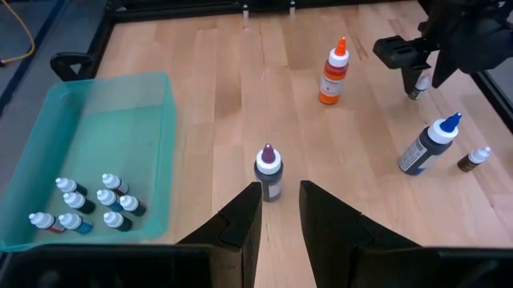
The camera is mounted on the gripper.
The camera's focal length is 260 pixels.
**Question:** To push the blue-capped bottle near (x=438, y=134) away from the gripper, which side of it should your hand go on, right or left, as seen from the camera?
**Answer:** left

**Question:** In OpenGL-style texture coordinates with v = 0 at the bottom of the image, which has the greater v, the blue-capped bottle near (x=438, y=134) or the small white-capped bottle near (x=113, y=182)?
**Answer:** the blue-capped bottle

**Question:** If the image is given a quarter turn clockwise, would the purple-capped bottle near (x=268, y=162) end up above or below the blue-capped bottle near (x=438, y=134)?
**Answer:** above

**Question:** If the frame stays fixed, which way must the picture move to put the small white-capped bottle near (x=113, y=182) in the centre, left or right?
**Answer:** right

**Question:** Would pushing the small white-capped bottle near (x=113, y=182) toward the gripper mean moving it leftward in the camera's view?
**Answer:** no

